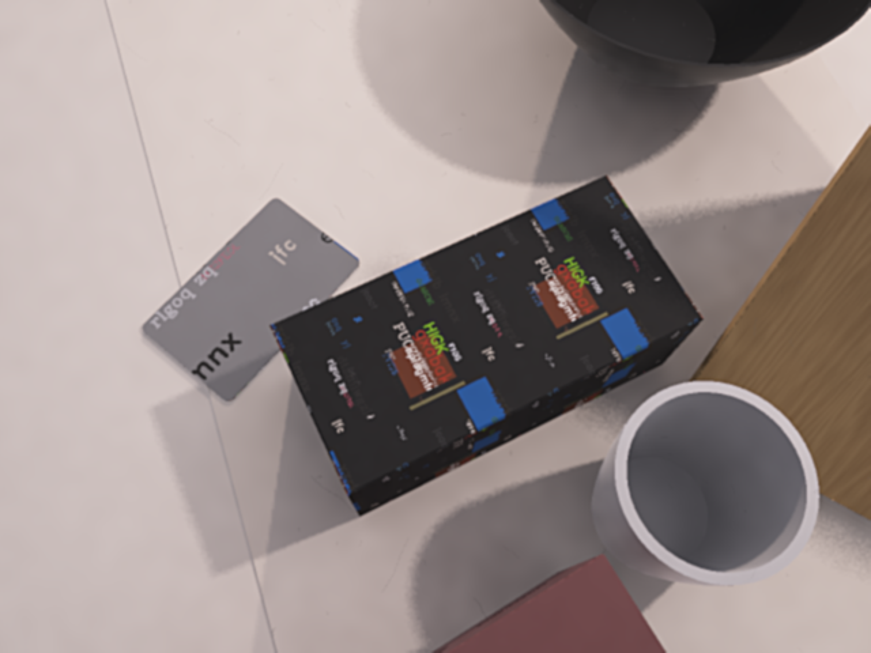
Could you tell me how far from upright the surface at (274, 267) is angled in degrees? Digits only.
90
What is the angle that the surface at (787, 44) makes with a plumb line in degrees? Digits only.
34
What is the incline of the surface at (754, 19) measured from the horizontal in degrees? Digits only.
51
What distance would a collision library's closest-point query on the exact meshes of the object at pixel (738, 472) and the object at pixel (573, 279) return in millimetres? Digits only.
19
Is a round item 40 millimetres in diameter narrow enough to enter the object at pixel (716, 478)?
Yes.
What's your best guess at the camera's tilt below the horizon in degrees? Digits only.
69
